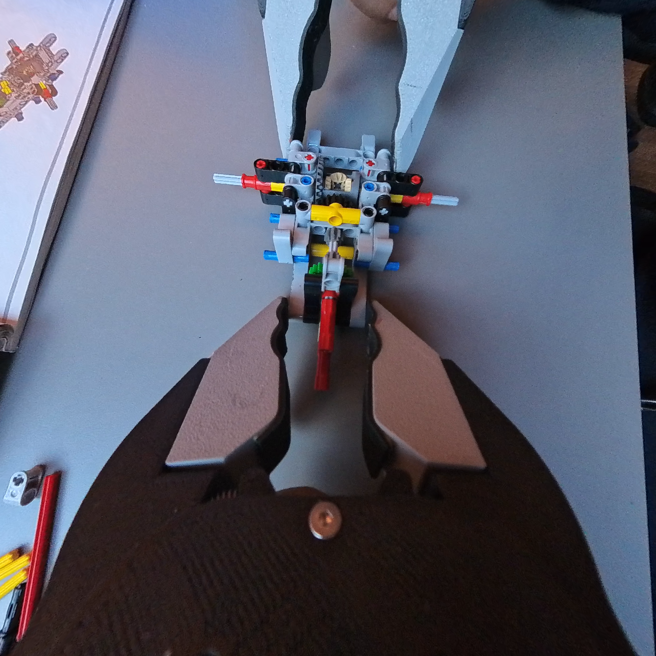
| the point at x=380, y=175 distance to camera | 14.2 centimetres |
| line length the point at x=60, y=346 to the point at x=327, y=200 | 16.1 centimetres |
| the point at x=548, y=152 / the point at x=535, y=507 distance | 21.9 centimetres |
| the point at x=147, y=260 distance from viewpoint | 15.8 centimetres |
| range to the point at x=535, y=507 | 5.5 centimetres |
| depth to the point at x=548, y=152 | 17.8 centimetres |
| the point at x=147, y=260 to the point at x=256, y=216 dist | 6.7 centimetres |
